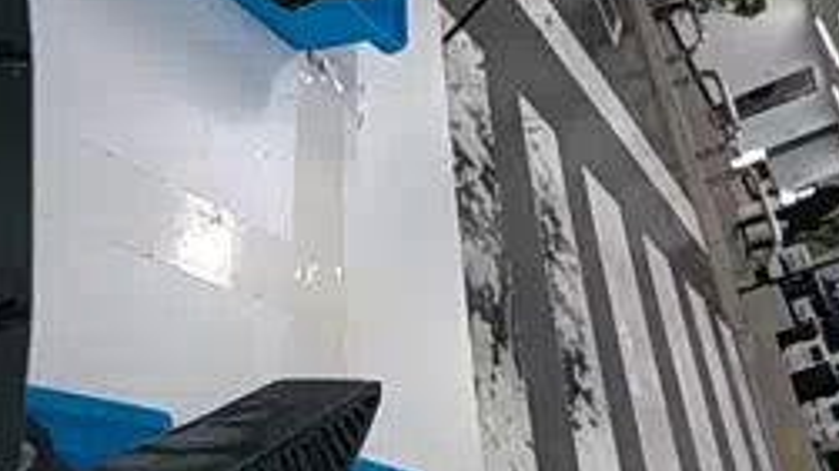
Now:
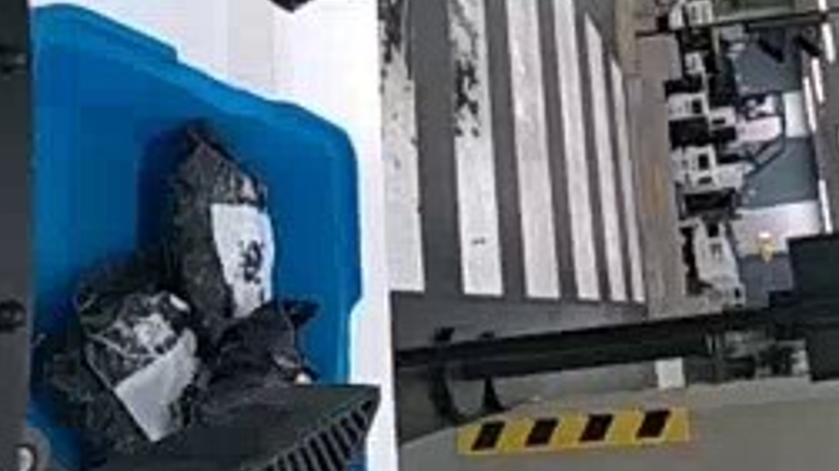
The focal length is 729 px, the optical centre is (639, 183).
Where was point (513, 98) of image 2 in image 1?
[626, 378]
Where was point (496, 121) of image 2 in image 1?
[613, 408]
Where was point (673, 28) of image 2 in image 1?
[774, 278]
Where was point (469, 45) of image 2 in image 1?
[576, 331]
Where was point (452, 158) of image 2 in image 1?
[573, 456]
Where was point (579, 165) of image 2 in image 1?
[707, 440]
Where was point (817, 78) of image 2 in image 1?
out of view
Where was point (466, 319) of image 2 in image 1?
out of view
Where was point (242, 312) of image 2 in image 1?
out of view
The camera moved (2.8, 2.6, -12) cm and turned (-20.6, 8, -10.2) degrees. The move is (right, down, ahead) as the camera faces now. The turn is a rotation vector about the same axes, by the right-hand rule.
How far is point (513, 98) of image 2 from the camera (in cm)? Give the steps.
In image 1: (626, 378)
Lens distortion: small
With the camera's turn undone = (626, 378) rotated by (20.6, -8, 10.2) degrees = (514, 99)
Shift in x = 514 − 513 = 1 px, too small to triangulate
Depth ≈ 355.4 cm
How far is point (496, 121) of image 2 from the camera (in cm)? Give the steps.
In image 1: (613, 408)
Lens distortion: small
With the camera's turn undone = (613, 408) rotated by (20.6, -8, 10.2) degrees = (497, 125)
Shift in y = 125 − 121 = 4 px, too small to triangulate
Depth ≈ 329.9 cm
